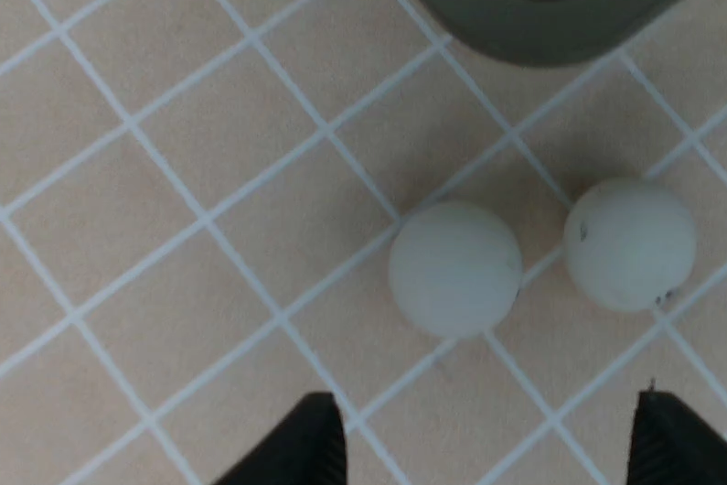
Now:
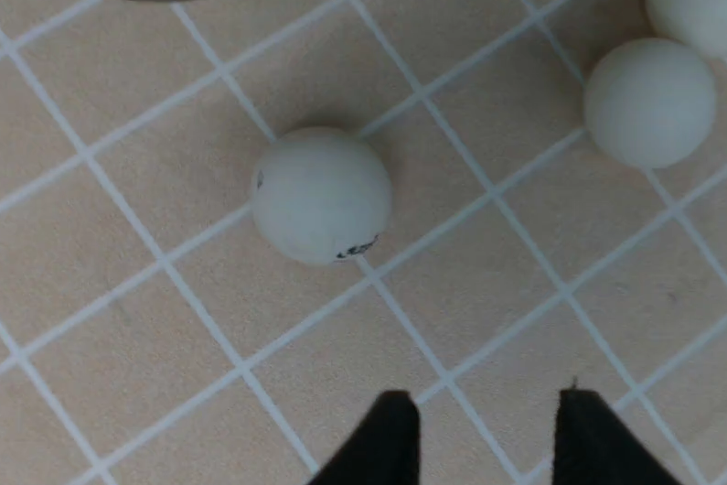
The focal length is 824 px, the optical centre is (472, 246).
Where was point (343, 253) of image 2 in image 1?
[661, 298]
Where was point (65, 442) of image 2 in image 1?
out of view
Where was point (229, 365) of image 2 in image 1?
[542, 418]
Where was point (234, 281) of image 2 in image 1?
[538, 334]
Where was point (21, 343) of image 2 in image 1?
[358, 407]
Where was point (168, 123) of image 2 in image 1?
[463, 188]
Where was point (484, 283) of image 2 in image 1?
out of view
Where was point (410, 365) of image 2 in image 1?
[710, 406]
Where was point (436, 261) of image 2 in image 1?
[724, 302]
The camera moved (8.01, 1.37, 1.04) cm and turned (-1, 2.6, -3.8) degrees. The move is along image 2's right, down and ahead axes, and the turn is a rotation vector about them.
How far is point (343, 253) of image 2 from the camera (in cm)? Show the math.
Same point in image 1: (661, 298)
Lens distortion: small
With the camera's turn undone = (661, 298) rotated by (1, -2.6, 3.8) degrees = (619, 294)
Disparity in x = 619 - 343 = 276 px
Pixels from centre = 619 - 472 = 147 px
Depth = (focal length · move right - pixels from centre · move ahead) / disparity = (824 · 8.01 - 147 · 1.04) / 276 = (6600.24 - 152.88) / 276 = 6447.36 / 276 = 23.4 cm
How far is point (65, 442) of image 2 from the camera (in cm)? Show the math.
Same point in image 1: out of view, so can't triangulate
Depth by eye ≈ 23.9 cm
